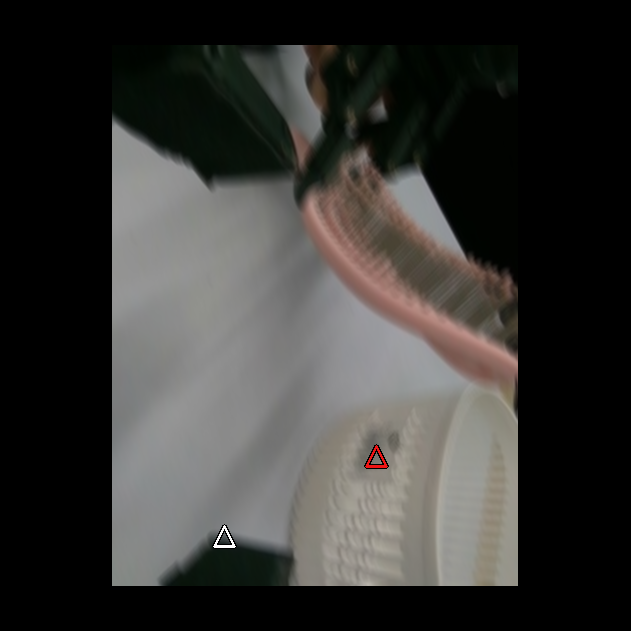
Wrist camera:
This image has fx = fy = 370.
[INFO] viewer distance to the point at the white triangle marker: 19.1 cm.
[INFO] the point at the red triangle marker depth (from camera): 20.0 cm.
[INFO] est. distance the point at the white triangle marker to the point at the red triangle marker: 9.1 cm.
